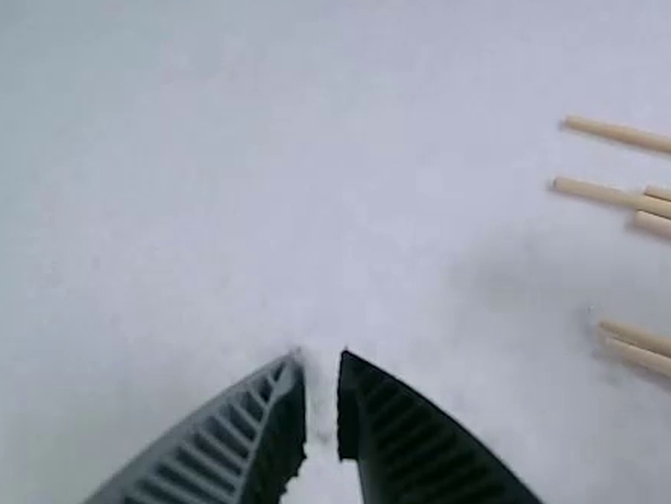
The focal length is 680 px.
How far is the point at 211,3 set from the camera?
399mm

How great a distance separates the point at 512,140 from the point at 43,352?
210 millimetres

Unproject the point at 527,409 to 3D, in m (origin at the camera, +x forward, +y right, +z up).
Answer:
(0.223, 0.062, -0.051)

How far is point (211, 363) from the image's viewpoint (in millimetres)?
251

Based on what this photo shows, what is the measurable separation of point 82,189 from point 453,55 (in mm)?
189

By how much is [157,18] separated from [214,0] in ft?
0.115

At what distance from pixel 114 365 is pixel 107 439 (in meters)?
0.029

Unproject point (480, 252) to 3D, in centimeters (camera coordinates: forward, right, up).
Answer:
(26.3, 5.6, 0.0)

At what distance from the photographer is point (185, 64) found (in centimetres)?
36.6

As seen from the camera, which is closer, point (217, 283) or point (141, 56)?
point (217, 283)

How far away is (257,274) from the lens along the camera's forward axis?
0.897ft

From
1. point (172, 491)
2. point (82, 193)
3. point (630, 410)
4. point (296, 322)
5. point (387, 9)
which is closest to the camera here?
point (172, 491)

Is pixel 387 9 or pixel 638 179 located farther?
pixel 387 9

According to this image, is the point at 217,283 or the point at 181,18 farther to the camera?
the point at 181,18

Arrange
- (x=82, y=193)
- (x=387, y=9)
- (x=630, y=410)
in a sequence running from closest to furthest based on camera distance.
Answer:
(x=630, y=410)
(x=82, y=193)
(x=387, y=9)

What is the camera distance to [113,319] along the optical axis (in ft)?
0.885

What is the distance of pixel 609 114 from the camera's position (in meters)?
0.297

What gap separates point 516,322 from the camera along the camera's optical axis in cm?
24.2

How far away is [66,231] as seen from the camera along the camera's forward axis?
11.93 inches

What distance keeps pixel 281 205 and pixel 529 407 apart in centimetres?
13.2

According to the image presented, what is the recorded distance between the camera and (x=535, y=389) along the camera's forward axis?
0.742 ft

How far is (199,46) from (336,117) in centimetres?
10.4

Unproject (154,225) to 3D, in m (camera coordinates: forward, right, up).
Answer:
(0.298, -0.079, 0.012)
